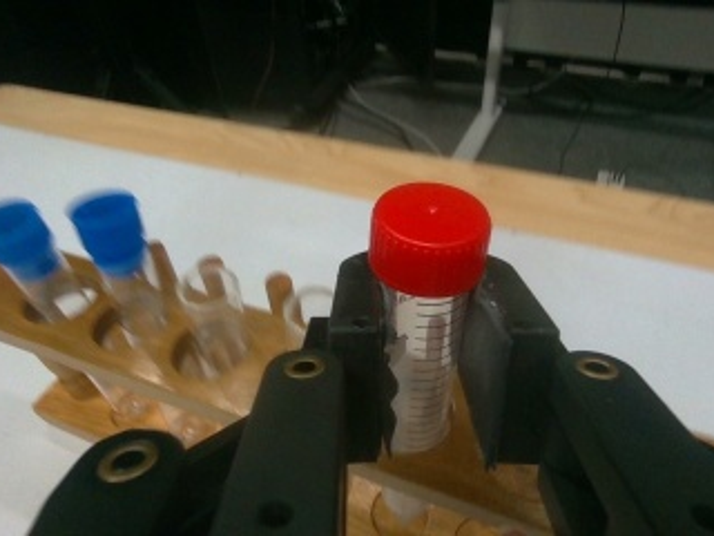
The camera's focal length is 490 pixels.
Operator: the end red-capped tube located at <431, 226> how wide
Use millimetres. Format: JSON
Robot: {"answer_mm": 17}
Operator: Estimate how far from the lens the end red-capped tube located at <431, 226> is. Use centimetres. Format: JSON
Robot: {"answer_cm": 7.1}
